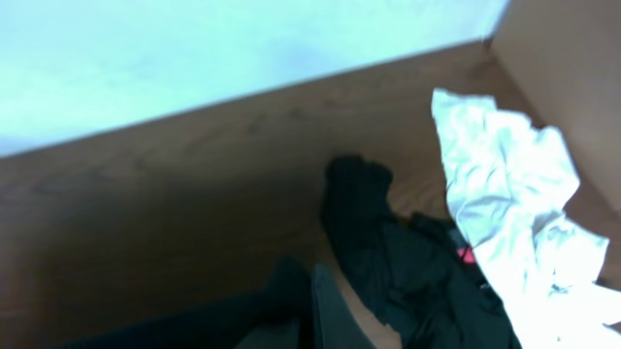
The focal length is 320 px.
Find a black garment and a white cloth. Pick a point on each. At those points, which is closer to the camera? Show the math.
Black garment: pixel (428, 296), depth ≈ 43.4 cm
White cloth: pixel (509, 171), depth ≈ 52.9 cm
Comparison: 43.4 < 52.9
Closer to the camera: black garment
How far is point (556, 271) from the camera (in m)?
0.429
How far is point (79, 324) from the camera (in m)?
0.503
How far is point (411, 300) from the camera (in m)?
0.441
